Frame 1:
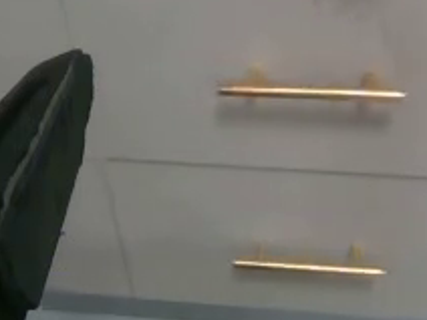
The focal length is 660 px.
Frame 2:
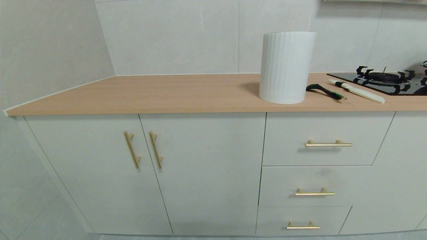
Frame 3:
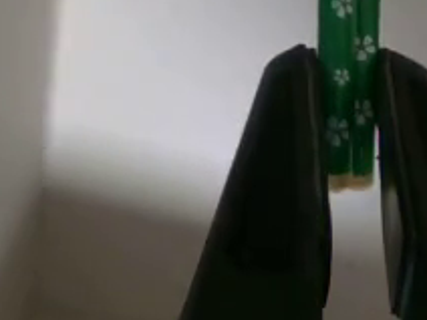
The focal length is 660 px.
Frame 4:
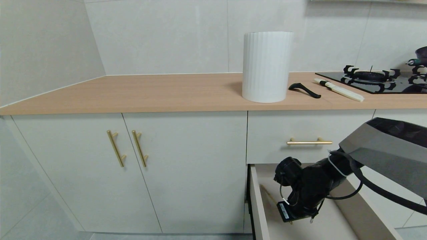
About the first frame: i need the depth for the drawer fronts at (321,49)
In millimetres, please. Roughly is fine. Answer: 546 mm
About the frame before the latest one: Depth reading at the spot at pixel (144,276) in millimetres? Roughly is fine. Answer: 260 mm
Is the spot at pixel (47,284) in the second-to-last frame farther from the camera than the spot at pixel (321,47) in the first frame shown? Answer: No
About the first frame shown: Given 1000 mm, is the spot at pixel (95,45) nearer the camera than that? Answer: Yes
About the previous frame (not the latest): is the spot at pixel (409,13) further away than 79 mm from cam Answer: Yes
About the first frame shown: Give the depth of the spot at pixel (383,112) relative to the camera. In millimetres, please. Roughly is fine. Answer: 583 mm
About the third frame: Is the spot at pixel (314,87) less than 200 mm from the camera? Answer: Yes
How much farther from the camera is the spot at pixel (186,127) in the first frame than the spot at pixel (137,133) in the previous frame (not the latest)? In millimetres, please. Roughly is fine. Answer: 415 mm
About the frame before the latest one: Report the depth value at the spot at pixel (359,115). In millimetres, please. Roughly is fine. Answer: 122 mm
